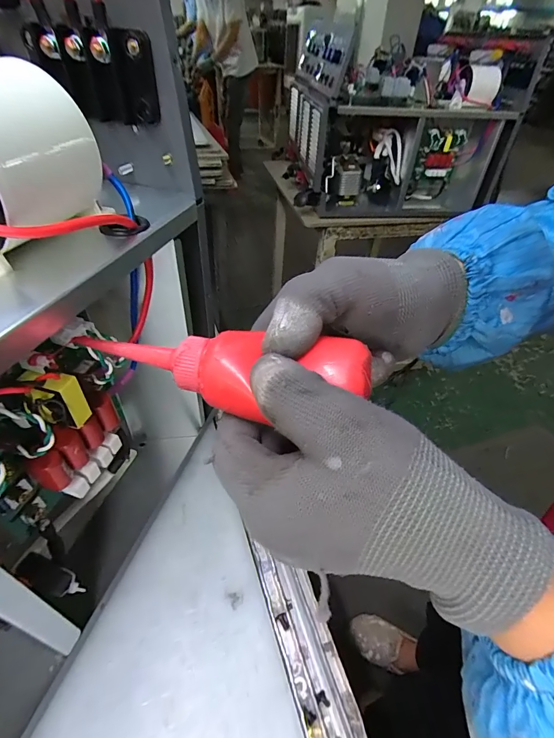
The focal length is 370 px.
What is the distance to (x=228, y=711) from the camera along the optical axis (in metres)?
0.253

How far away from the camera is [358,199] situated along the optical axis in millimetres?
1047

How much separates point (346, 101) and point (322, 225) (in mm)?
277

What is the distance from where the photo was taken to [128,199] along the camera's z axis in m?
0.233

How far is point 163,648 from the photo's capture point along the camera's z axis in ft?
0.908

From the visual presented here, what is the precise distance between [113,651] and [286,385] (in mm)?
275

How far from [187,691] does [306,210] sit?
1.003m

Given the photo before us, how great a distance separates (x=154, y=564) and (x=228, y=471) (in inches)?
8.64

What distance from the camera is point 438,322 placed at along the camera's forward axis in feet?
0.717

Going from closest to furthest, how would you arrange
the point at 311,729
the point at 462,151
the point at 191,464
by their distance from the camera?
the point at 311,729 → the point at 191,464 → the point at 462,151

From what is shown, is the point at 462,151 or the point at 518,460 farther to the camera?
the point at 518,460

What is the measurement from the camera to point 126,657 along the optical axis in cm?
27.2

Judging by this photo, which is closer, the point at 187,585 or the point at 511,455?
the point at 187,585

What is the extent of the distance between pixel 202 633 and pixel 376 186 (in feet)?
3.496

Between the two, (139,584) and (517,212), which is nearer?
(517,212)

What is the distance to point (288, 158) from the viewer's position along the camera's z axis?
51.27 inches

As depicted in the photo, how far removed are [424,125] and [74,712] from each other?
3.823 ft

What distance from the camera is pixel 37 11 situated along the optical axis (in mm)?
225

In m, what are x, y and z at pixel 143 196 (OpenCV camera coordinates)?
(-0.109, -0.140, 0.297)

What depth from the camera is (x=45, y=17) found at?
22.5cm

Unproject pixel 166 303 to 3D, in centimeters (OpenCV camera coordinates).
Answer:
(-9.2, -5.4, 30.3)

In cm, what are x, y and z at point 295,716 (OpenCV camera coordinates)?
(1.2, 23.9, 25.1)

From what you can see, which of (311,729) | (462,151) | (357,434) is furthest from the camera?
(462,151)
